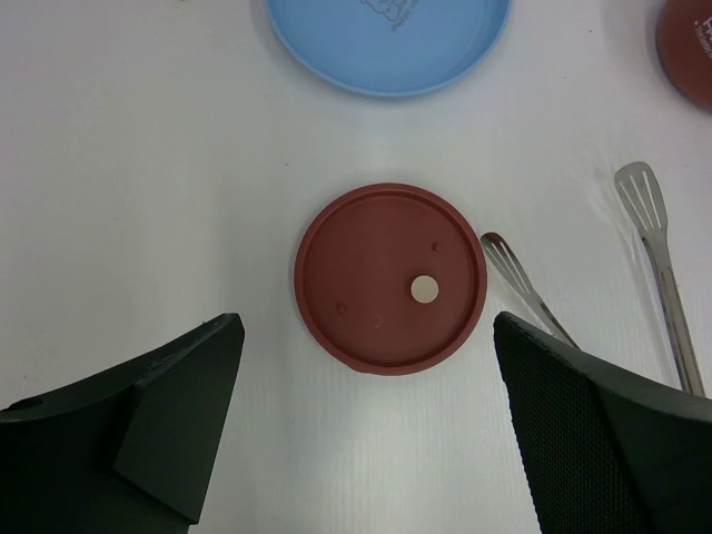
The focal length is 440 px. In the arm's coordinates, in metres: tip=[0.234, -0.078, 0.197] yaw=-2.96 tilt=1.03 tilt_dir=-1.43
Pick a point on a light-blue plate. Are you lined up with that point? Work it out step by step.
Light-blue plate: pixel (374, 47)
Going straight down, the gripper lands at: (351, 330)
Offset right in the picture ≈ 0.017 m
Offset up in the picture ≈ 0.228 m
Picture right, in the arm's axes = (cos(yaw), sin(yaw)) = (cos(-2.96), sin(-2.96)) = (-0.984, -0.181)
Picture up, in the arm's axes = (-sin(yaw), cos(yaw)) = (0.181, -0.984)
Move = offset right * picture right + offset up * picture up = 0.017 * (-0.984, -0.181) + 0.228 * (0.181, -0.984) = (0.025, -0.227) m
Goal = tip + move = (0.234, -0.078) + (0.025, -0.227) = (0.259, -0.305) m
Length of the move = sqrt(0.025^2 + (-0.227)^2) = 0.228 m
Lined up (within 0.02 m)? 0.228 >= 0.02, so no
